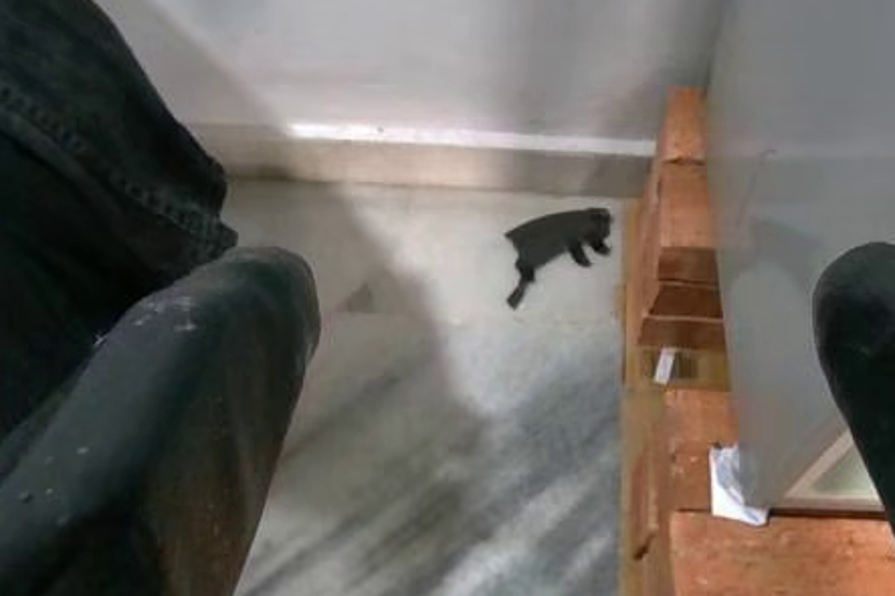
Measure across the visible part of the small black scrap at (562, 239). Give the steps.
Physical size ≈ 13.0 cm
Endpoints: (515, 267), (609, 212)
Size in pixels = √((609 − 515)² + (267 − 212)²) = 109 px
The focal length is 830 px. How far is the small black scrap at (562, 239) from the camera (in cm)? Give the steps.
Distance from the camera = focal length × physical size ÷ size in pixels = 830 × 13.0 ÷ 109 = 99.0 cm
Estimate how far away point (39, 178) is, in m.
0.406
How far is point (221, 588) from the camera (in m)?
0.077
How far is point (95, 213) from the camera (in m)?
0.435
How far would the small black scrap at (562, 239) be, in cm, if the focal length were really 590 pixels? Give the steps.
Distance from the camera = focal length × physical size ÷ size in pixels = 590 × 13.0 ÷ 109 = 70.4 cm
